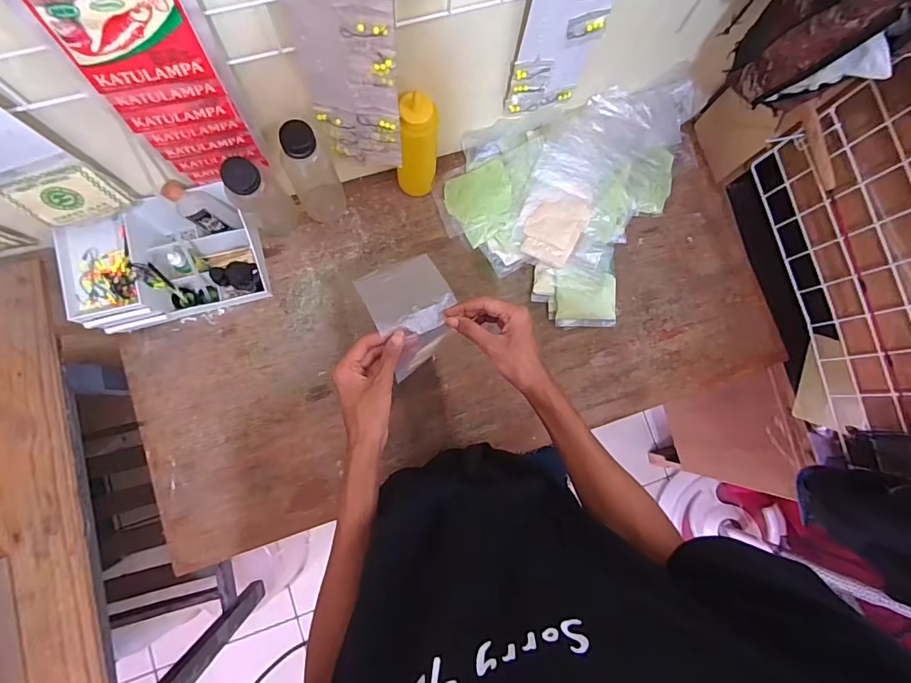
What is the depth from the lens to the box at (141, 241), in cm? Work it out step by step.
Edges: (59, 282), (259, 234)
Actual span parallel to the image plane ≈ 29.1 cm
Span in the image = sqrt((259 - 59)^2 + (282 - 234)^2) = 206 px
Focal length ≈ 460 px
Distance = focal length * actual span / span in the image = 460 * 29.1 / 206 = 65.0 cm
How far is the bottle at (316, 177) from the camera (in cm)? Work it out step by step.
Edges: (285, 121), (336, 221)
Actual span parallel to the image plane ≈ 15.5 cm
Span in the image = sqrt((336 - 285)^2 + (221 - 121)^2) = 112 px
Distance = focal length * actual span / span in the image = 460 * 15.5 / 112 = 63.7 cm
